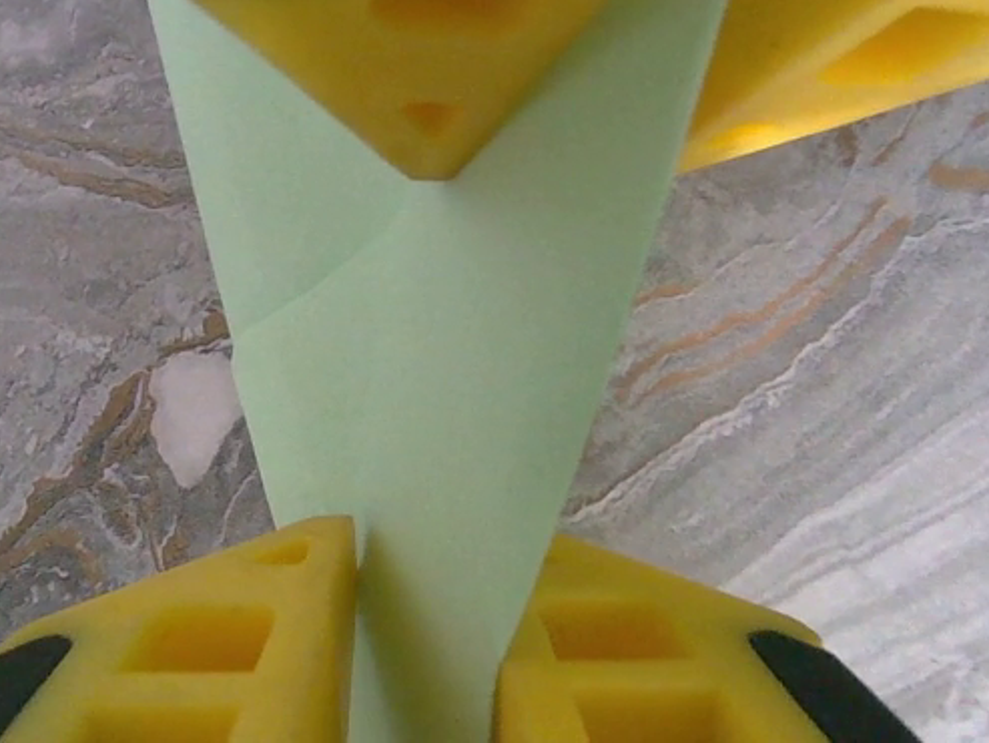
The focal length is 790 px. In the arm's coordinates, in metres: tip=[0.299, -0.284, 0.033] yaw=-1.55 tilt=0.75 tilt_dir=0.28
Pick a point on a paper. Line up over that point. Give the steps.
Paper: pixel (426, 330)
Where the gripper would land: (404, 558)
Offset right in the image ≈ 0.007 m
Offset up in the image ≈ 0.024 m
Image right, in the arm's axes = (cos(yaw), sin(yaw)) = (cos(-1.55), sin(-1.55)) = (0.021, -1.000)
Image up, in the arm's axes = (-sin(yaw), cos(yaw)) = (1.000, 0.021)
Move = offset right · image right + offset up · image up = 0.007 · (0.021, -1.000) + 0.024 · (1.000, 0.021) = (0.024, -0.006) m
New position = tip + move = (0.299, -0.284) + (0.024, -0.006) = (0.323, -0.290) m
Distance to move = √(0.024² + (-0.006)²) = 0.025 m
Lined up already (within 0.02 m)? 0.025 ≥ 0.02, so no
